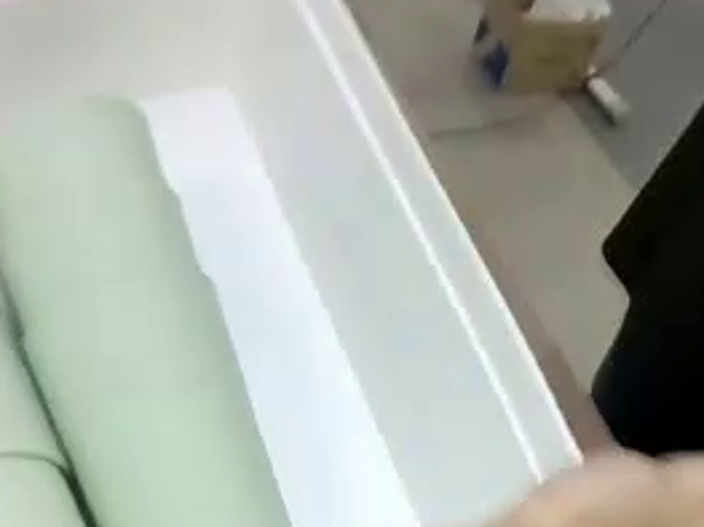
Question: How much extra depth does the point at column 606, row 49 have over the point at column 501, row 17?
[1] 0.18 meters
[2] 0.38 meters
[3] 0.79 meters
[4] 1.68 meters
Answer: [2]

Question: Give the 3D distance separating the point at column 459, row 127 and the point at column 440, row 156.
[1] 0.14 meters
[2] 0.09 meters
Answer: [1]

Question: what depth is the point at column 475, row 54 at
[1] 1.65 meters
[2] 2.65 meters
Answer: [2]

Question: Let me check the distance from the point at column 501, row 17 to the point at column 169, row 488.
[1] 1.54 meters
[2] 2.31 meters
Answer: [2]

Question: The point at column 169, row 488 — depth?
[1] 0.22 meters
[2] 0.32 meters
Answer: [2]

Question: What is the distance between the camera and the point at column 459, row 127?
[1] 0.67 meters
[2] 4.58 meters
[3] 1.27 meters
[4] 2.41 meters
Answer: [4]

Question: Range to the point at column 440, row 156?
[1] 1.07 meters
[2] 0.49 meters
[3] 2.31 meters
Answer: [3]

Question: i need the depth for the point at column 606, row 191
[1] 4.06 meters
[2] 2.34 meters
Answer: [2]

